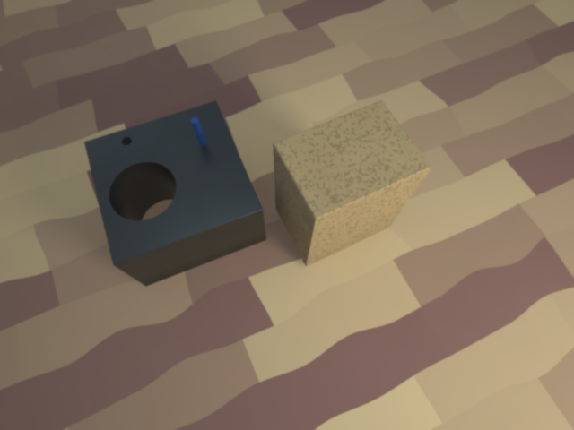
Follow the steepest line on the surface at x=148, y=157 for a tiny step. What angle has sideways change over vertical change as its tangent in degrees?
88
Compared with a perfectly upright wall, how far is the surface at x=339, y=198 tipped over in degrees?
90
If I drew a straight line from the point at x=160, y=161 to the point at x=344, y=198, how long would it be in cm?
14
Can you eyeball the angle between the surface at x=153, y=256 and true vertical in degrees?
0
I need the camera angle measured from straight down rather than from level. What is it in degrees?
24
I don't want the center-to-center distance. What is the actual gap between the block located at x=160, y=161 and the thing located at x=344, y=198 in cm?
2
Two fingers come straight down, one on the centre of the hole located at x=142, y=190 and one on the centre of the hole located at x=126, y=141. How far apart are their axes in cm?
4
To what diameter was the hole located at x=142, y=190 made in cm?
5
